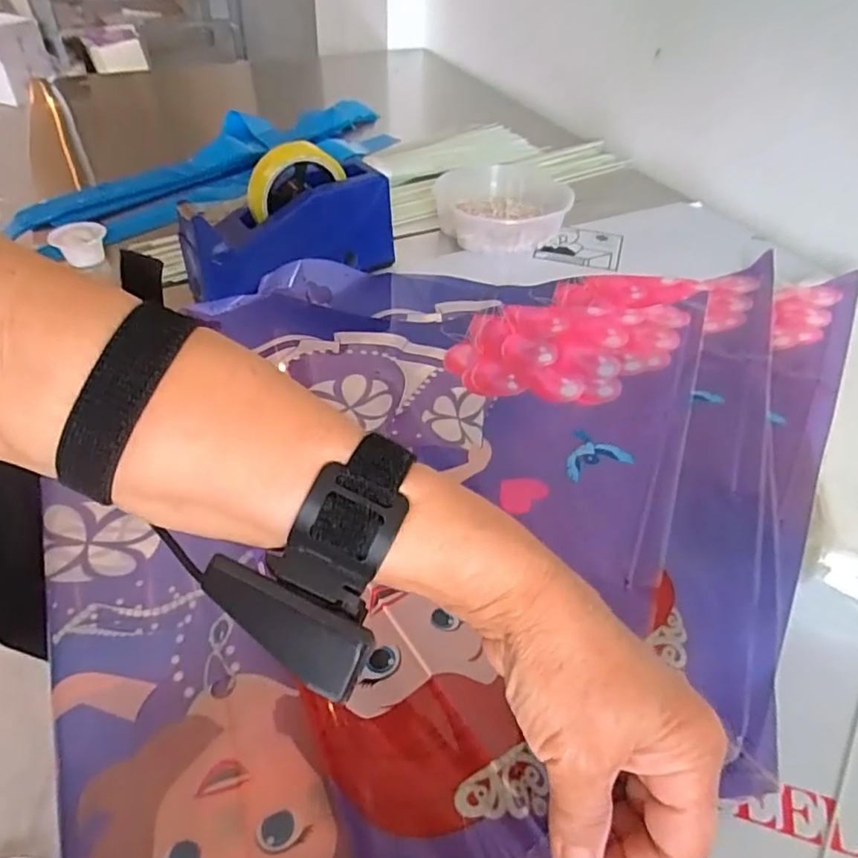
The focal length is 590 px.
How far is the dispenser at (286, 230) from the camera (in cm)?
56.3
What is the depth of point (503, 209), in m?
0.690
